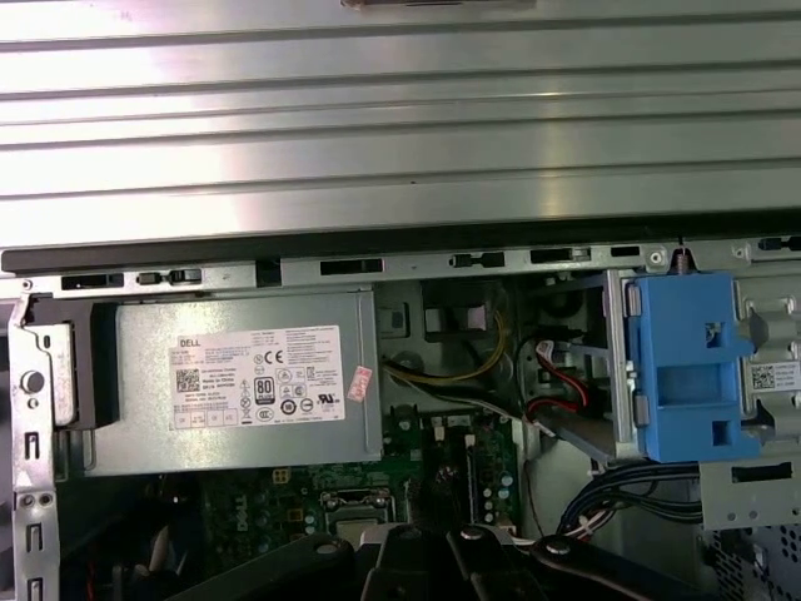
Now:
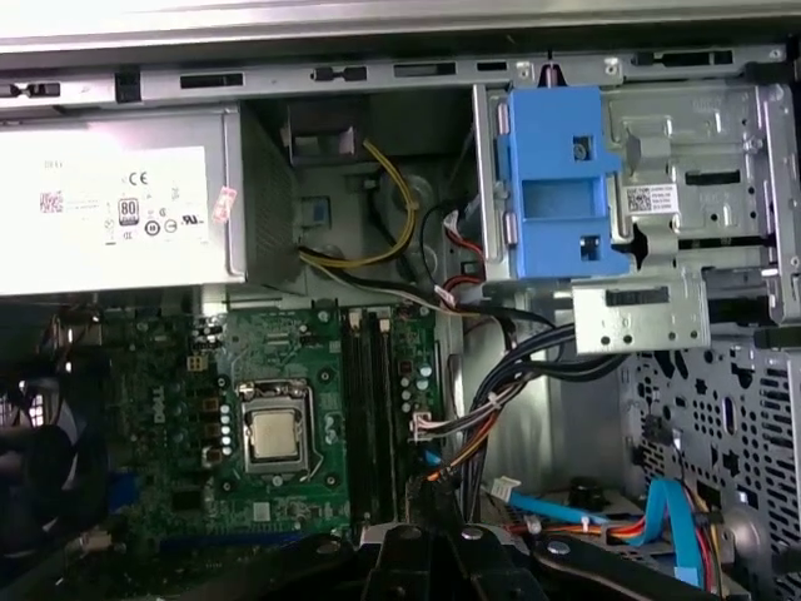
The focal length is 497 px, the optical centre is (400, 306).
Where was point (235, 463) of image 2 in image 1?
hidden
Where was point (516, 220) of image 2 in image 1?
[648, 404]
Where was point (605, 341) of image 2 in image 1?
[731, 517]
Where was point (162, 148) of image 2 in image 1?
[297, 327]
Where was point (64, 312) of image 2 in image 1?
hidden
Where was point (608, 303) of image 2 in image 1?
[734, 480]
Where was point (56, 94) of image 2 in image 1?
[197, 280]
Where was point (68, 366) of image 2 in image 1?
[172, 501]
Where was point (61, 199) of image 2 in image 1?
[198, 378]
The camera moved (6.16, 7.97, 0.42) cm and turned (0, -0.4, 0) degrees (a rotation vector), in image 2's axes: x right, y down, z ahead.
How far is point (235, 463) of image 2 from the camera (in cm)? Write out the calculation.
In image 1: hidden, so can't triangulate
Estimated depth ≈ 35.4 cm
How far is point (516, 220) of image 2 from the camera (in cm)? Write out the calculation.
In image 1: (648, 404)
Lens distortion: small
Corrected for the turn = (648, 404) rotated by (0, 0.4, 0) degrees = (652, 404)
Shift in y = 404 − 220 = 184 px
Pixels from centre = 404 − 306 = 98 px
Depth = (focal length × move down − pixels from centre × move ahead) / shift = (497 × 7.97 − 98 × 0.42) / 184 = (3961.09 − 41.16) / 184 = 3919.93 / 184 = 21.3 cm
